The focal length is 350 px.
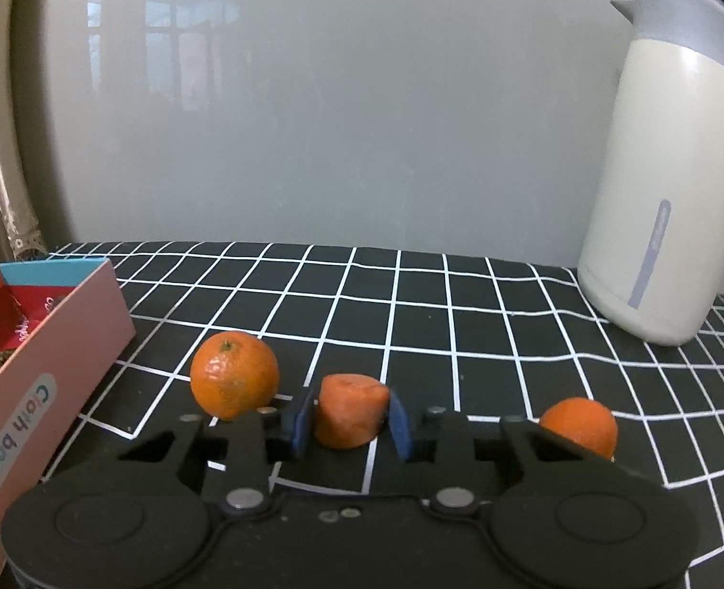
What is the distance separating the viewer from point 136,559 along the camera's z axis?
33 millimetres

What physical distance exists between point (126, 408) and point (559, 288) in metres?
0.308

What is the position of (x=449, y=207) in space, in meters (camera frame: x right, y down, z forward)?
(0.079, -0.079, 0.312)

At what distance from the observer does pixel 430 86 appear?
0.262 m

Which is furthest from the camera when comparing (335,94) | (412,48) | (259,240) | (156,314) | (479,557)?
(259,240)

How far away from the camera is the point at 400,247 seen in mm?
338

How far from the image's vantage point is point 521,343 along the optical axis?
203 mm

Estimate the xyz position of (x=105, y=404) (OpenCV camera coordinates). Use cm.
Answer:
(-14.1, 5.9, 15.3)

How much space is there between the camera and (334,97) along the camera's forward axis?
27.9 cm

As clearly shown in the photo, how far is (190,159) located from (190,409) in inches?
11.02

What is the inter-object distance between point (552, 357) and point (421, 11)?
28.3cm

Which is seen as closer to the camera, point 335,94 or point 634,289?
point 634,289

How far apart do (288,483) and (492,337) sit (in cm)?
14.5

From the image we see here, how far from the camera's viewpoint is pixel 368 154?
30.2cm

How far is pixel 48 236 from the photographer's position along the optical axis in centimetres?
40.1

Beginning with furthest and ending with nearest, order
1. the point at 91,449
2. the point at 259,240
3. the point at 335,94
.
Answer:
the point at 259,240
the point at 335,94
the point at 91,449

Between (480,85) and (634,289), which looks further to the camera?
(480,85)

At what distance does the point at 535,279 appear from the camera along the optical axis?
0.264 m

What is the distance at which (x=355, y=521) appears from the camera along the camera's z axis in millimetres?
50

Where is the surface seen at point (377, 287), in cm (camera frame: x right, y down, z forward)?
(1.1, -0.5, 25.6)

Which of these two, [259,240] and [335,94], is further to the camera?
[259,240]

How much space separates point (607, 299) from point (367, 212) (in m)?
0.221

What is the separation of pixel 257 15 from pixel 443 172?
0.753 feet
